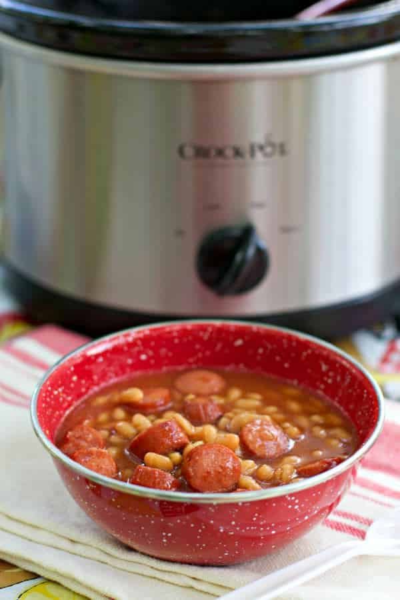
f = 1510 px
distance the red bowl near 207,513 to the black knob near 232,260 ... 27.6 cm
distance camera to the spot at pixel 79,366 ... 76.0 cm
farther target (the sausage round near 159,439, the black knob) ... The black knob
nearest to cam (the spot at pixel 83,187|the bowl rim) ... The bowl rim
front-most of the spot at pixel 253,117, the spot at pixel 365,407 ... The spot at pixel 365,407
